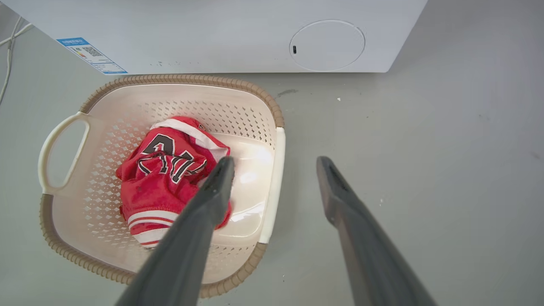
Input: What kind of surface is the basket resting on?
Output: The basket is resting on a smooth, plain gray floor.
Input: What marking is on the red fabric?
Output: It has black lettering outlined in white, plus white stripes.
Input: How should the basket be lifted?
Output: Grip its side handles and keep it level.
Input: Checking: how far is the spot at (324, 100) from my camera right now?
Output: 0.409m
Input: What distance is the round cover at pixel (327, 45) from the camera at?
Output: 0.336m
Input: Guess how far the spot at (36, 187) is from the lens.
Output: 0.466m
